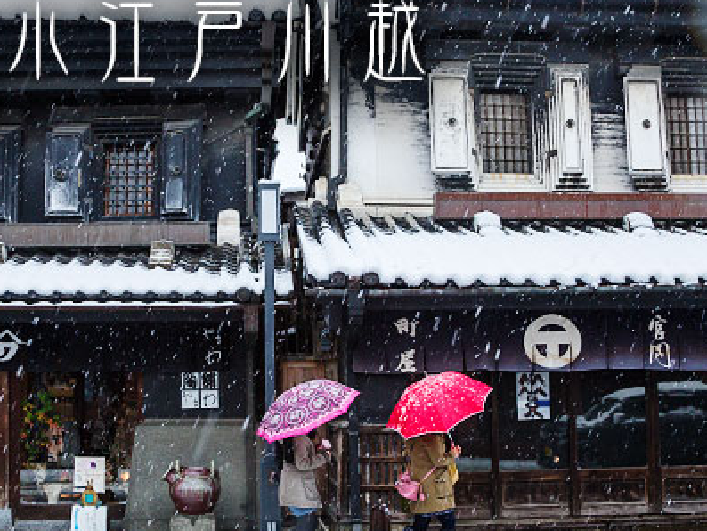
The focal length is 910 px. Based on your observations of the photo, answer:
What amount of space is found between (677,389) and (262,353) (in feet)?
20.8

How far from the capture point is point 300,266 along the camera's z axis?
12.1m

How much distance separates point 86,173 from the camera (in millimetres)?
14727

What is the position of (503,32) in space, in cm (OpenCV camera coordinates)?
(230, -358, 1390)

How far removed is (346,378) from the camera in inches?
481

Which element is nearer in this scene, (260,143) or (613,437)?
(613,437)

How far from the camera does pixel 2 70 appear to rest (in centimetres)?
1421

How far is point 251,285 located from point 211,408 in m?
2.99

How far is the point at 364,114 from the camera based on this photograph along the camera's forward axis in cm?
1380

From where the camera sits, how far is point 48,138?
48.2 feet

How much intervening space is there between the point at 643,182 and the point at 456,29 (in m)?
3.74

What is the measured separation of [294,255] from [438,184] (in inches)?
95.8

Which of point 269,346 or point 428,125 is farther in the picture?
point 428,125

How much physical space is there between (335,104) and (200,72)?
2.33 meters

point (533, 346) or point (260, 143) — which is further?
point (260, 143)

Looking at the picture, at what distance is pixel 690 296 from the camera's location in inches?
455

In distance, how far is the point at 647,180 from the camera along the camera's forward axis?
45.9ft

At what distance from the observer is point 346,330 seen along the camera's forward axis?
12062 millimetres

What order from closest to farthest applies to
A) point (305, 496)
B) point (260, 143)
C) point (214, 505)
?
point (305, 496)
point (214, 505)
point (260, 143)

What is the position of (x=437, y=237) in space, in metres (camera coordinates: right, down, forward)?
(1.14, -0.38, 12.36)

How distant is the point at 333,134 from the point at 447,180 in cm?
187

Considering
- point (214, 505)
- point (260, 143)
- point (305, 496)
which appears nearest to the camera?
point (305, 496)

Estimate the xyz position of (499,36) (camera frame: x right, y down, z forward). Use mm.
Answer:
(2263, -3543, 13985)
